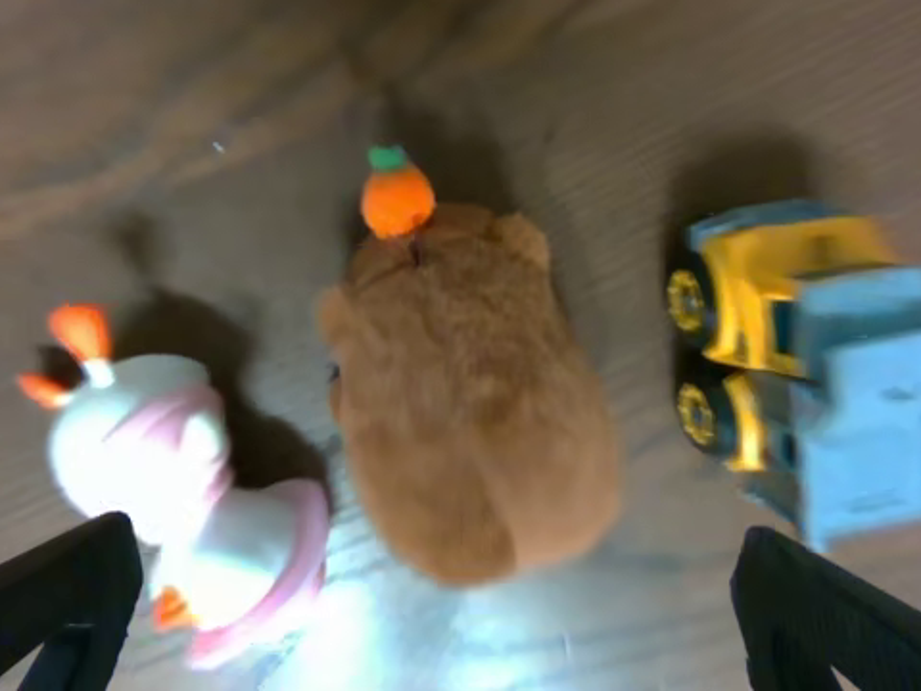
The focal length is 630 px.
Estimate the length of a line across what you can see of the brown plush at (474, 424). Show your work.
Real span ~ 11.6 cm
Edge pixels: (398, 170), (518, 571)
Span in pixels = sqrt((518 - 398)**2 + (571 - 170)**2) = 419 px
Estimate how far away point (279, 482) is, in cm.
23.8
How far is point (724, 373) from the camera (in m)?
0.218
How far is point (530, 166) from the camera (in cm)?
22.5
